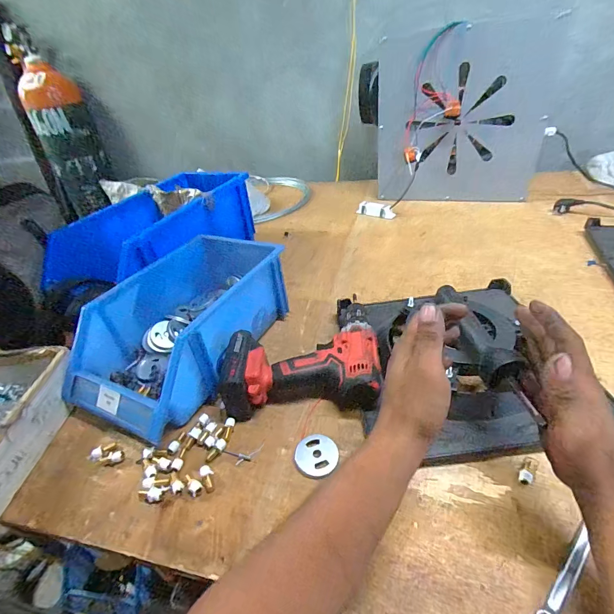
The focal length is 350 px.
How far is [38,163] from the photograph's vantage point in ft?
4.646

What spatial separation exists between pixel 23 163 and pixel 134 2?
0.711 m

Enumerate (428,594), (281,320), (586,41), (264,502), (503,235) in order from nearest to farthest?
(428,594), (264,502), (281,320), (503,235), (586,41)

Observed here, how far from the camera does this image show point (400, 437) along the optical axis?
27.3cm

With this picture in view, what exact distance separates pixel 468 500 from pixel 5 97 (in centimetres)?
182.8

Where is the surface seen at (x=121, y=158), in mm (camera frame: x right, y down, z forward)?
(-809, -645, 1522)

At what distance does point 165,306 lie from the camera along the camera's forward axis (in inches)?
24.88

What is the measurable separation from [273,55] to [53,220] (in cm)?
88.9

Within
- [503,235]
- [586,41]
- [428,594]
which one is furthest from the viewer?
[586,41]

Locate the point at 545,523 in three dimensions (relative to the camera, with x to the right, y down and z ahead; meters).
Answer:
(0.228, 0.207, 0.334)

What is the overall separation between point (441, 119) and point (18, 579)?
67.97 inches

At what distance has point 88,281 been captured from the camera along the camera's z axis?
687mm

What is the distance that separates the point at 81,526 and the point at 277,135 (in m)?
1.296

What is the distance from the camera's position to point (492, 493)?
0.362 m

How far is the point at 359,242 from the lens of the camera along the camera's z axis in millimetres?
868

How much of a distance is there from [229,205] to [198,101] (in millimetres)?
775

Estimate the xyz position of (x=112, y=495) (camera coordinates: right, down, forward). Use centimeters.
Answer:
(-22.4, 21.7, 40.1)

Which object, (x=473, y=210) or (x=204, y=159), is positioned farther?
(x=204, y=159)

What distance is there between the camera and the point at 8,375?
0.532 meters

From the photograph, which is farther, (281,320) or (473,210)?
(473,210)

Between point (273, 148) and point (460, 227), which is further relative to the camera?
point (273, 148)

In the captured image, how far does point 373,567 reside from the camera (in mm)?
321

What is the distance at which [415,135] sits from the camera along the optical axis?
0.927 metres
